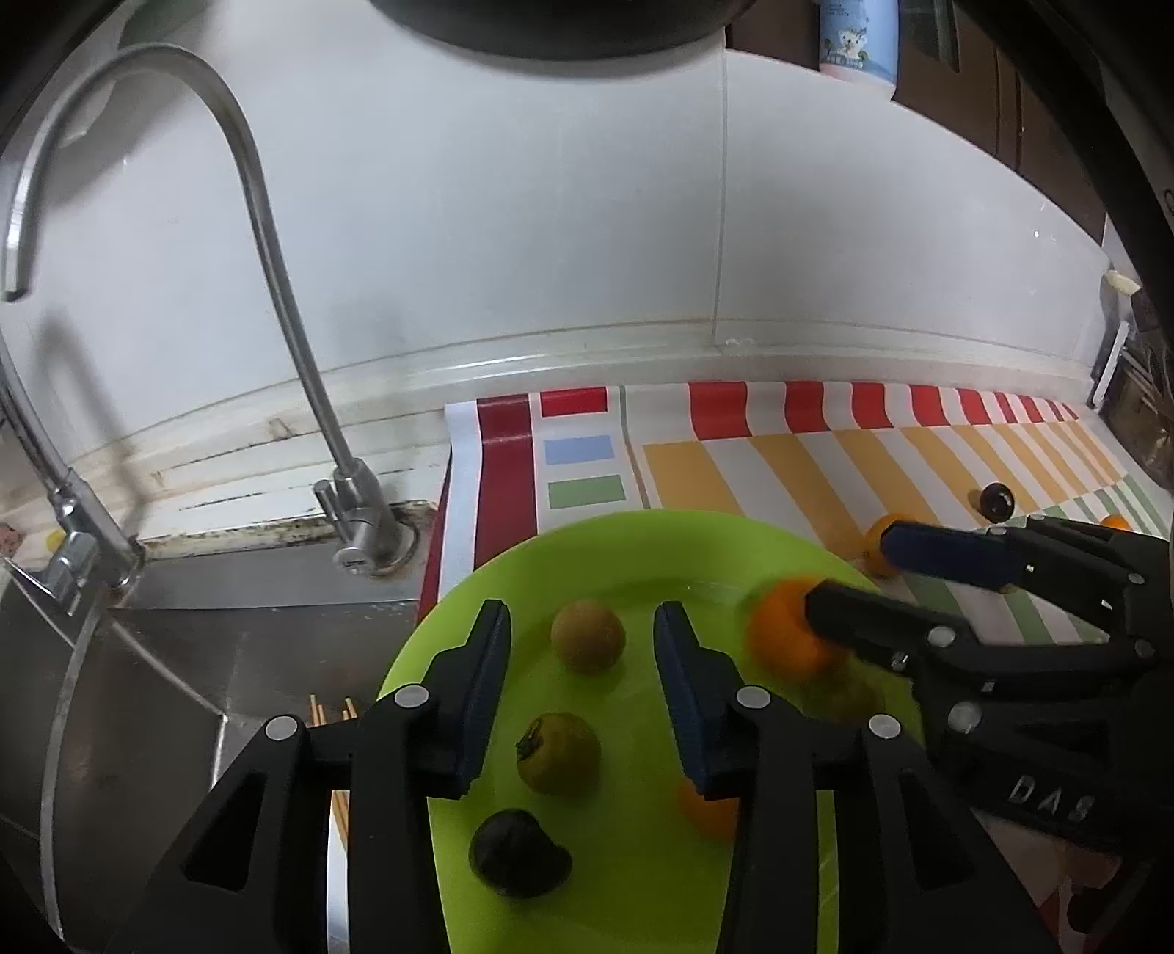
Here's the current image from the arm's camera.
On a slide of this picture viewed from its printed side, which way from the curved faucet is the round brown fruit at (588, 635), right or left? Return JSON.
Answer:
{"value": "right"}
If you walked around to the far side and faced the camera, would the curved faucet be on your right or left relative to the round brown fruit at (588, 635)? Return JSON.
Answer:
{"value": "right"}
Would the dark fruit at (518, 852) need a longer hook than the curved faucet to pull it in to the camera? Return JSON.
Answer:
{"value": "no"}
If someone looked at this image through the back of the sheet, on which side of the dark fruit at (518, 852) would they see the small orange fruit at (705, 808), left or right? Return JSON.
Answer:
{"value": "left"}
If the photo were cut along a vertical line running between the dark fruit at (518, 852) and the small orange fruit at (705, 808), which piece would hold the small orange fruit at (705, 808), the right or left one? Return JSON.
Answer:
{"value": "right"}
